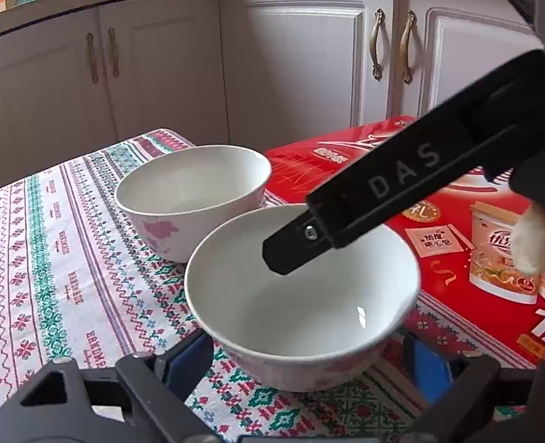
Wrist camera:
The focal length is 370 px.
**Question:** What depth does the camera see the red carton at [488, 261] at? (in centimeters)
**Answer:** 26.0 centimeters

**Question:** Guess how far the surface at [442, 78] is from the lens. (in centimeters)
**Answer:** 58.2 centimeters

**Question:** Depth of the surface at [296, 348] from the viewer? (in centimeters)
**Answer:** 17.5 centimeters

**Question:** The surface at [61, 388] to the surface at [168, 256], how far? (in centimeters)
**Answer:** 16.3 centimeters

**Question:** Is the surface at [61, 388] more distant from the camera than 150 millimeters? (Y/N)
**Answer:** N

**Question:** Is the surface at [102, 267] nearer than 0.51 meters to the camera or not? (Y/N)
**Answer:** Y

